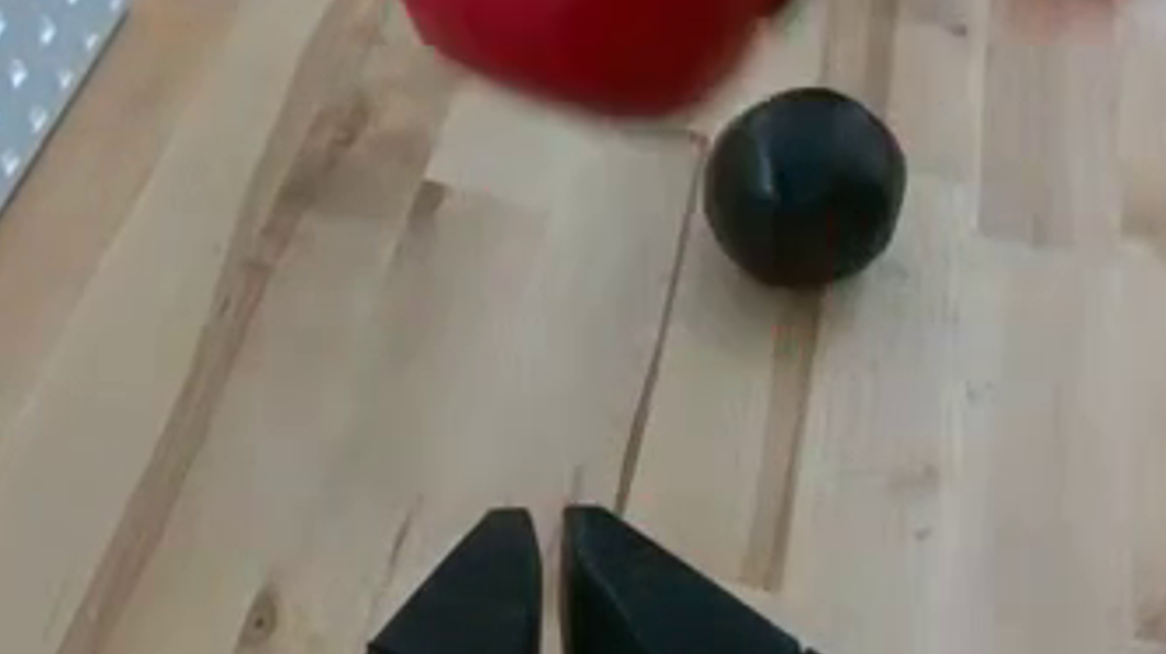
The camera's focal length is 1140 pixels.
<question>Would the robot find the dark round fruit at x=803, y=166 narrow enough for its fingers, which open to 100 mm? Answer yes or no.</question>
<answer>yes</answer>
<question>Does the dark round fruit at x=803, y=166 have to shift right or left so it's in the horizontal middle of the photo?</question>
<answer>left</answer>
